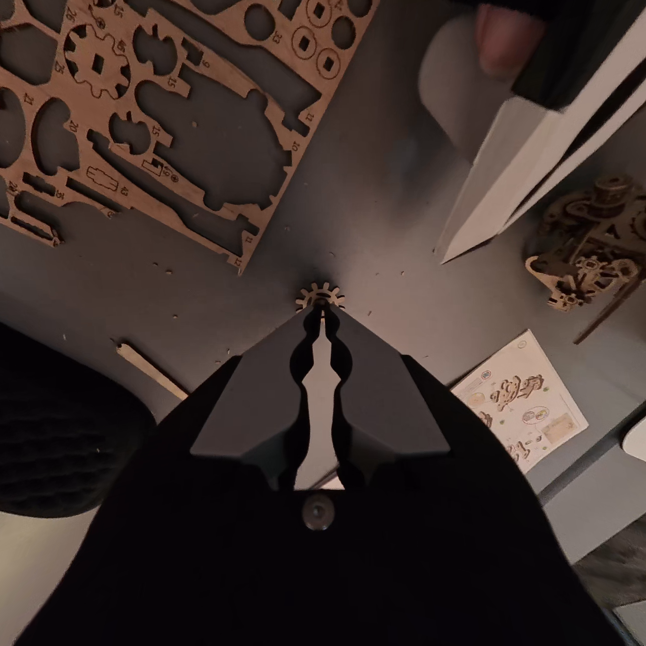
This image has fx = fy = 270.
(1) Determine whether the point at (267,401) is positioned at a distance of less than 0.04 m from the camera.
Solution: No.
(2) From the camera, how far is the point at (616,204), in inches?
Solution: Roughly 5.1 in.
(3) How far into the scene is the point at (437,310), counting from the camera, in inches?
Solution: Close to 7.1 in.
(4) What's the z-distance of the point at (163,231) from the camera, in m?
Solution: It's 0.141 m away.
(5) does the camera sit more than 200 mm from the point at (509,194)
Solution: No.
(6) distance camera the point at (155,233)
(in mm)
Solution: Close to 141 mm.
